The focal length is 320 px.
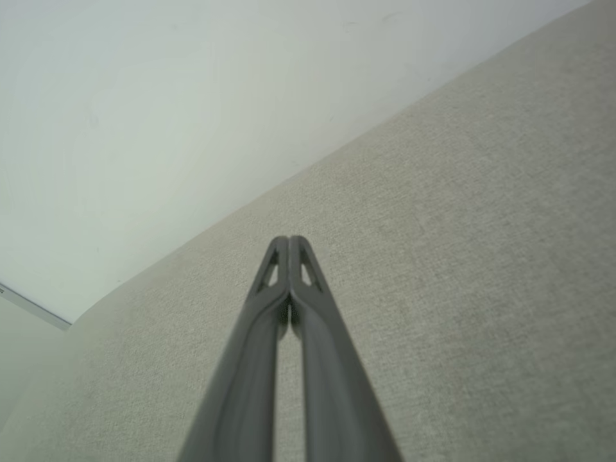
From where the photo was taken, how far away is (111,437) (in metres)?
0.27

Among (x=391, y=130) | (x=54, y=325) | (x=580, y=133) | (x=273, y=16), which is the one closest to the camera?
(x=580, y=133)

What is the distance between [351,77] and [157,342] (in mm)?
514

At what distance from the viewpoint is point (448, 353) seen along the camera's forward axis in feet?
0.54

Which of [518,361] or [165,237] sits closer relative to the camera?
[518,361]

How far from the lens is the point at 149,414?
26.2cm

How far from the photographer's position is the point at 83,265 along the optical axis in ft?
2.77

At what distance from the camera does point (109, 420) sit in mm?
289

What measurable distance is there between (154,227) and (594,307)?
0.80 meters

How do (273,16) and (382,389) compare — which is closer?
(382,389)

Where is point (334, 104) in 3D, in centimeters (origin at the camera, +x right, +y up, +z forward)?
(4.8, 23.5, 58.3)

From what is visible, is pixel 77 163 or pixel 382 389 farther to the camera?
pixel 77 163

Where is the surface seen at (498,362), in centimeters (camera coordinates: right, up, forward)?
(8.9, -6.2, 15.1)

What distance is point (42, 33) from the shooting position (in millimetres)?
495

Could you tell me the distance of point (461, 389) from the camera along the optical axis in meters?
0.15

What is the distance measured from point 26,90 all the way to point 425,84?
75.4cm

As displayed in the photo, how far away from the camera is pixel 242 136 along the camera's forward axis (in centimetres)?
61.6

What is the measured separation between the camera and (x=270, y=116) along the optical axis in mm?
593

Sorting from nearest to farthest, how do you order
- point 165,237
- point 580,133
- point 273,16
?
point 580,133 < point 273,16 < point 165,237

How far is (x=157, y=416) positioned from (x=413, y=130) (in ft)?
1.20

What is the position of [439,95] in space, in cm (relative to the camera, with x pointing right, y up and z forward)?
(15.2, 15.8, 37.0)

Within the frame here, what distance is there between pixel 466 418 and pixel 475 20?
0.59 metres

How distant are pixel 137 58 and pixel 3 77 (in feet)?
0.93
